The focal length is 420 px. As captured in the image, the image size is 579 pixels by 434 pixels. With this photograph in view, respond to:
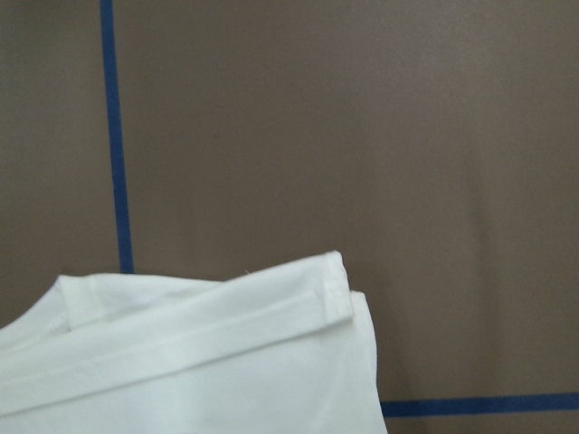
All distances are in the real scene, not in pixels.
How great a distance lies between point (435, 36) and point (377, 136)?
0.235ft

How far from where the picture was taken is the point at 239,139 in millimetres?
280

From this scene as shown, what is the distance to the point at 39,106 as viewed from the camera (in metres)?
0.310

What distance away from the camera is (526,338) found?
0.798 ft

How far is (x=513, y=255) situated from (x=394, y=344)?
8.8 cm

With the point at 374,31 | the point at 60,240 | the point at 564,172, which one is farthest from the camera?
the point at 60,240

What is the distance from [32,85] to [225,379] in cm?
25.7

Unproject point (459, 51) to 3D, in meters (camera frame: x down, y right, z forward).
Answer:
(-0.102, 0.104, 0.259)

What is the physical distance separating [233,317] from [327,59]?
17.9 cm

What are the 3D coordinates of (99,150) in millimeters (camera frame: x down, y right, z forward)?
(-47, -137, 299)

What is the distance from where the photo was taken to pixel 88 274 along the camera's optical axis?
11.60 inches

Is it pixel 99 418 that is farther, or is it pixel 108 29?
pixel 108 29

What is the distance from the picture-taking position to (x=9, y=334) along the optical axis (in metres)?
0.300

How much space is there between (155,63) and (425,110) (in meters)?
0.188

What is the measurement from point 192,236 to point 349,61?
0.155 m

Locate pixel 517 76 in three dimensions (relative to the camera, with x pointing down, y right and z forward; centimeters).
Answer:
(-8.4, 13.6, 25.2)

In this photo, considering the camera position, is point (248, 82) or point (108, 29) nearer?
point (248, 82)

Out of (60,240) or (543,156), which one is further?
(60,240)

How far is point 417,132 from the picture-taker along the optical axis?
260 mm

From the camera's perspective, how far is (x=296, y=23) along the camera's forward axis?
0.278m

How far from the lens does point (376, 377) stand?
0.839ft

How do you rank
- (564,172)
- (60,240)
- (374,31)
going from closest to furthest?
(564,172) < (374,31) < (60,240)

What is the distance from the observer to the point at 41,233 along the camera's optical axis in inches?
11.93
